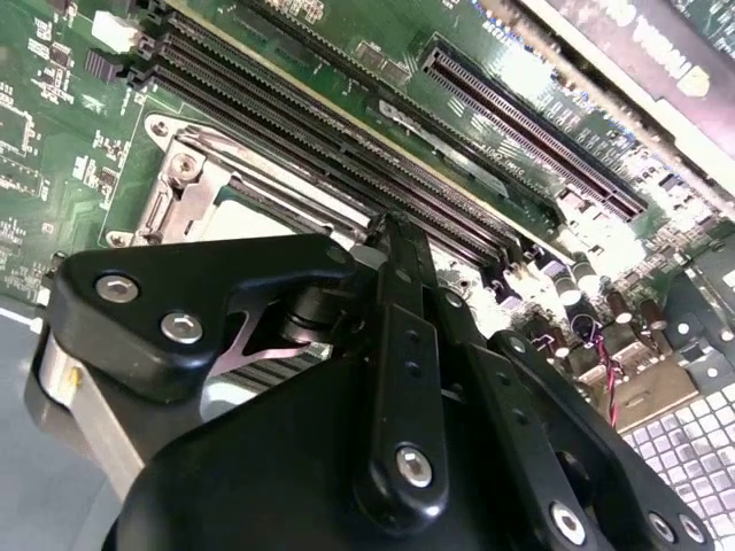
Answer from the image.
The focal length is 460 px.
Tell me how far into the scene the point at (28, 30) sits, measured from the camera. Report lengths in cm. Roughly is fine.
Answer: 13
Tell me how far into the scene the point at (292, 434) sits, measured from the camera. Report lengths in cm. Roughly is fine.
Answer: 7
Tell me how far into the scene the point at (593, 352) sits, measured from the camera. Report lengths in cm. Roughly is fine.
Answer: 20
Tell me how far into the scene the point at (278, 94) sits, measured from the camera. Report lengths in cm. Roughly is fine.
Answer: 14
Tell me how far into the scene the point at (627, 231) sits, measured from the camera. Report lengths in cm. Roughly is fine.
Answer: 17
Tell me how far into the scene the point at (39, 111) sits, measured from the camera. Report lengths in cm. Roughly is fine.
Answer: 15
